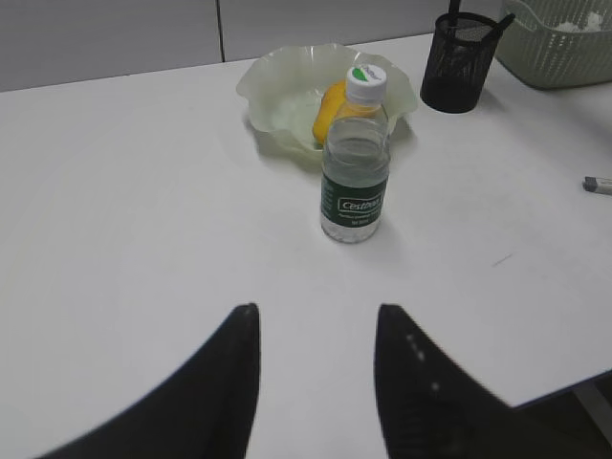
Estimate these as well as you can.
Looking through the camera, pixel (99,442) is about 2.5 inches away.
The additional distance from the camera to pixel (97,296), beyond pixel (48,404), is 2.5 inches.
The camera sees pixel (393,353) at a depth of 3.8 inches.
The range from the camera to pixel (512,366) is 14.9 inches.
The segment joining pixel (48,404) and pixel (97,296) has a length of 3.7 inches.
